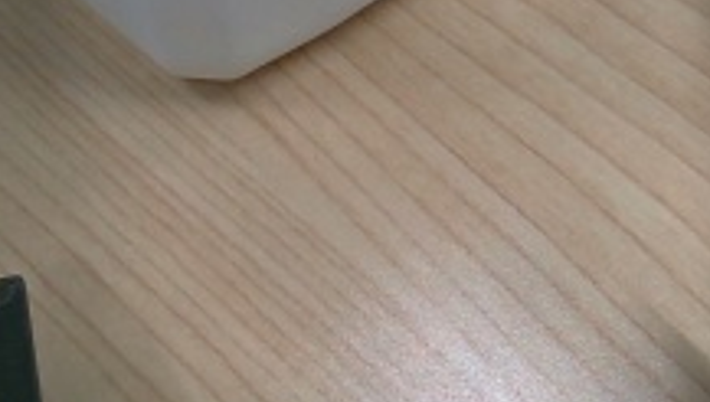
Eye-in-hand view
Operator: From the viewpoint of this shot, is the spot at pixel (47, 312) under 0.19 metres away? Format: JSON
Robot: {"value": true}
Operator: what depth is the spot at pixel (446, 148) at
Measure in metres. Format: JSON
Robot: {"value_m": 0.119}
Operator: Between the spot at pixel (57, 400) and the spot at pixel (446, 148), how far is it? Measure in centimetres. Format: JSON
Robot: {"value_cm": 7.1}
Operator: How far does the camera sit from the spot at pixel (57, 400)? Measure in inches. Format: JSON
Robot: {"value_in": 3.7}
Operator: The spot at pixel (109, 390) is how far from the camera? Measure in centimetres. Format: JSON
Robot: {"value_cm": 9.6}
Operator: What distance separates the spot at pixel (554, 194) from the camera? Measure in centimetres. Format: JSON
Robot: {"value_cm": 11.5}
